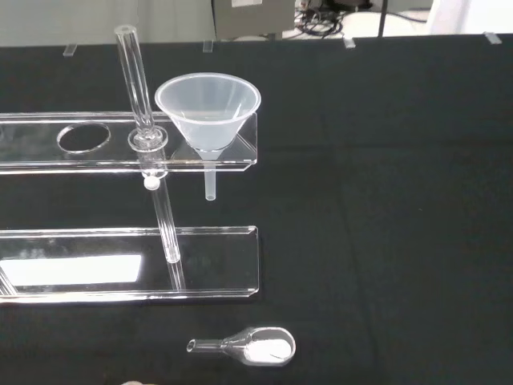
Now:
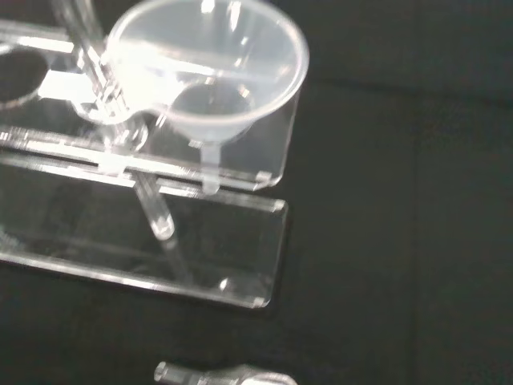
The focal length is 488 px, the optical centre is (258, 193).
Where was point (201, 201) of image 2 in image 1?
[195, 236]
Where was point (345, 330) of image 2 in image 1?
[316, 297]
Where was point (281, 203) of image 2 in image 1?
[253, 227]
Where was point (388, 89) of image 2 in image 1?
[309, 150]
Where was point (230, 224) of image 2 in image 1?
[220, 247]
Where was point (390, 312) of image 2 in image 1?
[343, 281]
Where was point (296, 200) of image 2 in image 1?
[263, 225]
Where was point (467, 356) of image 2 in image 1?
[401, 297]
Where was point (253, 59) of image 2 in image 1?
[230, 107]
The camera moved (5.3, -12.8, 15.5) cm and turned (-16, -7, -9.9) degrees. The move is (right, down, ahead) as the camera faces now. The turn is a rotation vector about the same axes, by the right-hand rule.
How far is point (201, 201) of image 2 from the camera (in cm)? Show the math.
Same point in image 1: (195, 236)
Lens distortion: small
Corrected for the turn = (195, 236) rotated by (16, 7, 9.9) degrees = (260, 93)
Shift in y = 93 - 201 = -108 px
Pixels from centre = 93 - 193 = -100 px
Depth = (focal length * move down - pixels from centre * move ahead) / shift = (488 * (-12.8) - (-100) * 15.5) / (-108) = (-6246.4 - (-1550)) / (-108) = -4696.4 / (-108) = 43.5 cm
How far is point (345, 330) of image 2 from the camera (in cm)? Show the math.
Same point in image 1: (316, 297)
Lens distortion: small
Corrected for the turn = (316, 297) rotated by (16, 7, 9.9) degrees = (369, 174)
Shift in y = 174 - 330 = -156 px
Pixels from centre = 174 - 193 = -19 px
Depth = (focal length * move down - pixels from centre * move ahead) / shift = (488 * (-12.8) - (-19) * 15.5) / (-156) = (-6246.4 - (-294.5)) / (-156) = -5951.9 / (-156) = 38.2 cm
